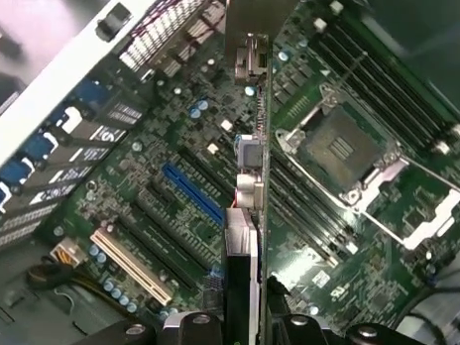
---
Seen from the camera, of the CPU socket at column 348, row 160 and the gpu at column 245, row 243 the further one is the CPU socket.
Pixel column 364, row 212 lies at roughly 12.9 inches from the camera.
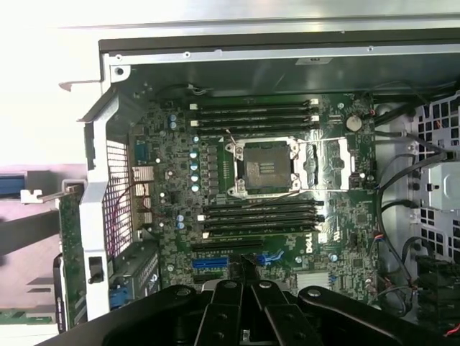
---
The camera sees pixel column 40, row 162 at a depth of 14.6 inches.
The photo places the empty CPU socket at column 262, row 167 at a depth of 14.1 inches.
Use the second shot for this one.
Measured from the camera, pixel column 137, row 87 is 9.6 inches away.
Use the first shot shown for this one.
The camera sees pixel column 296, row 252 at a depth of 13.6 inches.
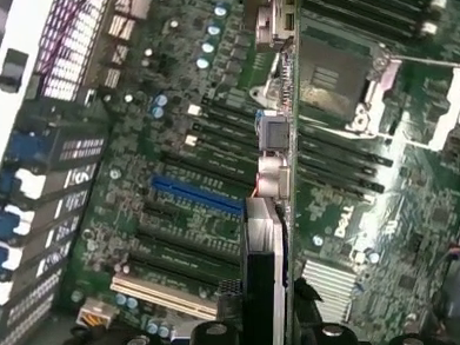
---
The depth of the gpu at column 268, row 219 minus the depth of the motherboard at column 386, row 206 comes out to -8.7 inches.
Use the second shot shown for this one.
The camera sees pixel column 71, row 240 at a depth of 11.9 inches.
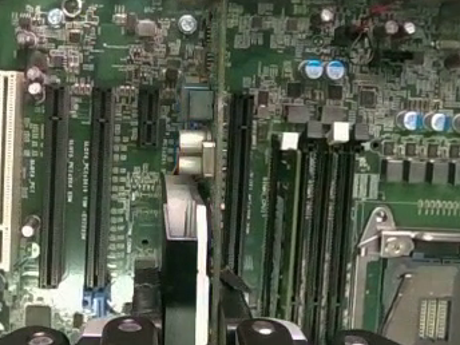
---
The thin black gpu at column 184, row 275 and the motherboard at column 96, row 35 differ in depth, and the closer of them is the thin black gpu.
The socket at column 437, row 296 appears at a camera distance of 10.3 inches.
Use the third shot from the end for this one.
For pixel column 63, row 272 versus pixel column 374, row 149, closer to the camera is pixel column 63, row 272.
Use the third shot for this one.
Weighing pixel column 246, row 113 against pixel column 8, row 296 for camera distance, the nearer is pixel column 8, row 296.
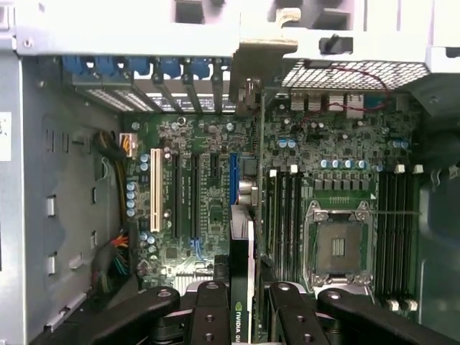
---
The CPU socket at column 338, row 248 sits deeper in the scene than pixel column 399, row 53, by 6.1 inches.
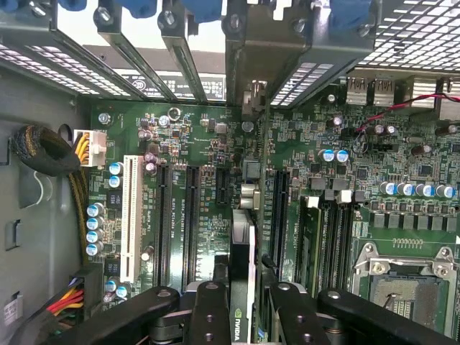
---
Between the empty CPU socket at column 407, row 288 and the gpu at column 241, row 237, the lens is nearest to the gpu.
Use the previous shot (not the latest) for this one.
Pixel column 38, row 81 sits 6.6 inches from the camera.
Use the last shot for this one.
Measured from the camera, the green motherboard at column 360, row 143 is 7.8 inches away.
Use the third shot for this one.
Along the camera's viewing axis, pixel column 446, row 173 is 14.1 inches out.
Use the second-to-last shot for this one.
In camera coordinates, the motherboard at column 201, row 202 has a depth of 12.0 inches.
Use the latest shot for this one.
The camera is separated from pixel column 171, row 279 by 7.9 inches.
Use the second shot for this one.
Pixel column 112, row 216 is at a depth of 10.0 inches.
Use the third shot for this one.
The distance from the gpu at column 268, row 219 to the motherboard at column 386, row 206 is 9.7 inches.
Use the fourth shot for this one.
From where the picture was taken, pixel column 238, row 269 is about 9.7 inches away.
